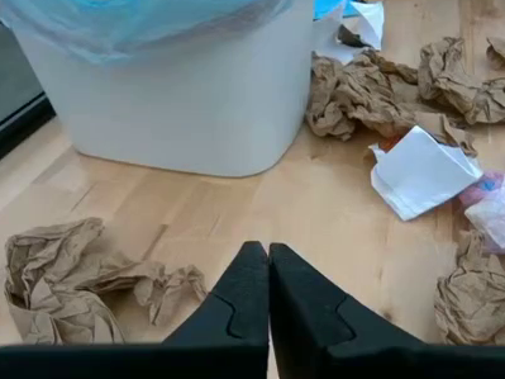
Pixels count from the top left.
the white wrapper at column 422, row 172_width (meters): 0.049
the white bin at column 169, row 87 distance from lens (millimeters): 257
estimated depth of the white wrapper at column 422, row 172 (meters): 0.243
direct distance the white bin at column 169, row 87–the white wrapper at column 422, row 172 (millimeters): 162
